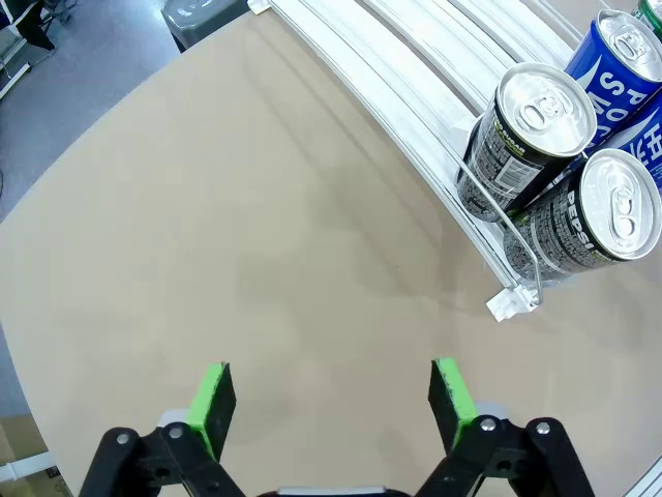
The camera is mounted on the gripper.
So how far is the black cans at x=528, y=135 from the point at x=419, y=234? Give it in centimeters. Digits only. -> 13.2
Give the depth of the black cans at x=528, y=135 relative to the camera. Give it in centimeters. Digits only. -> 14.2
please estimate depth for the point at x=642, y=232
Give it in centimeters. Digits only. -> 12.8
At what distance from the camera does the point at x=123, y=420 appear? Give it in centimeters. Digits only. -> 26.6
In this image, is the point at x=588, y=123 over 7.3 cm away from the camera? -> Yes
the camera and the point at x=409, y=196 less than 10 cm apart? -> No
